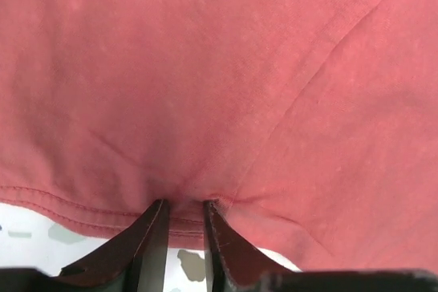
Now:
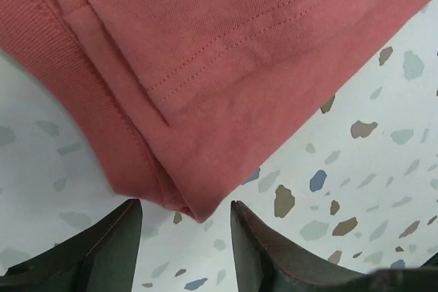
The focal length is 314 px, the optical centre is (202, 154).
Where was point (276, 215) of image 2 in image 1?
[191, 280]
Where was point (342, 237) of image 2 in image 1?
out of view
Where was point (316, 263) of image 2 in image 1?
on the gripper
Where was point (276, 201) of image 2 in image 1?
[184, 266]
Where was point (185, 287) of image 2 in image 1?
out of view
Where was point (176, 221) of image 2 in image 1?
out of view
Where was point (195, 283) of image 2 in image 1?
out of view
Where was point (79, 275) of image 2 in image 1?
on the gripper
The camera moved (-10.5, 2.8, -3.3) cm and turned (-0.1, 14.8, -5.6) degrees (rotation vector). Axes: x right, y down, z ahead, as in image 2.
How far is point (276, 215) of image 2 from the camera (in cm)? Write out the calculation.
Same point in image 1: (191, 280)
Lens distortion: small
With the camera's turn undone = (191, 280) rotated by (0.1, -14.8, 5.6) degrees = (94, 280)
Parallax in x = 94 - 276 = -182 px
Pixels from centre = 94 - 202 = -108 px
Depth = (focal length * move right - pixels from centre * move ahead) / parallax = (314 * (-10.5) - (-108) * (-3.3)) / (-182) = (-3297 - 356.4) / (-182) = -3653.4 / (-182) = 20.1 cm
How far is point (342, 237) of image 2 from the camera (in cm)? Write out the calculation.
Same point in image 1: out of view, so can't triangulate
Depth: about 23.3 cm
